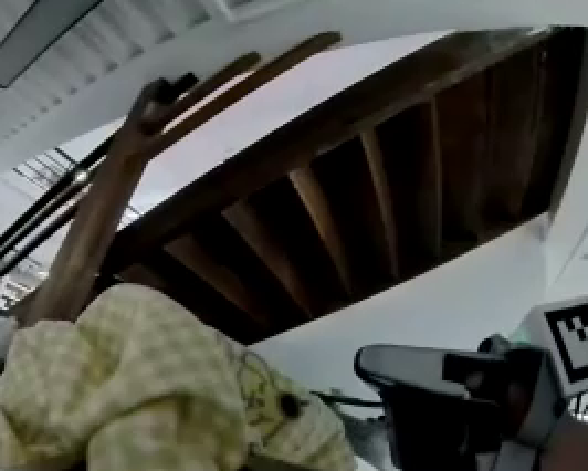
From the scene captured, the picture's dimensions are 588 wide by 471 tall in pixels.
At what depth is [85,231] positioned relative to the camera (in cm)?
114.4

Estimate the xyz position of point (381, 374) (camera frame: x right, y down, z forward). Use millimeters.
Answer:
(66, 95, 238)

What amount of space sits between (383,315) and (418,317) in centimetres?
21.9

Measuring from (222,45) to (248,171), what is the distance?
64.8 cm

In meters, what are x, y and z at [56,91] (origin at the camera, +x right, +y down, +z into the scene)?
(-1.556, -1.115, 1.907)

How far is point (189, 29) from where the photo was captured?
1553 mm

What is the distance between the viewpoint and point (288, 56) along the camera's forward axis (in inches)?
51.30

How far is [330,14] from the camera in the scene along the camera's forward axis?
1.225 m

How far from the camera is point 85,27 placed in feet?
4.913

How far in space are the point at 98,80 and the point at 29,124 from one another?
3.304 ft

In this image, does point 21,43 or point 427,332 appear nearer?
point 21,43

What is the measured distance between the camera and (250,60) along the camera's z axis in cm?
142.2

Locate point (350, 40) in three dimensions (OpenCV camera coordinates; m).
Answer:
(0.256, -0.739, 1.309)

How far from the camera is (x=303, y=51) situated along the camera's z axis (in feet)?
4.288

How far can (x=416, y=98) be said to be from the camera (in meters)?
1.131

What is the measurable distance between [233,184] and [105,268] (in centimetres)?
63.9

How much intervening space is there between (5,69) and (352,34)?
5.727 feet

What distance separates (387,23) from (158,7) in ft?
3.421

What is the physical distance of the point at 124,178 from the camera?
4.358 feet
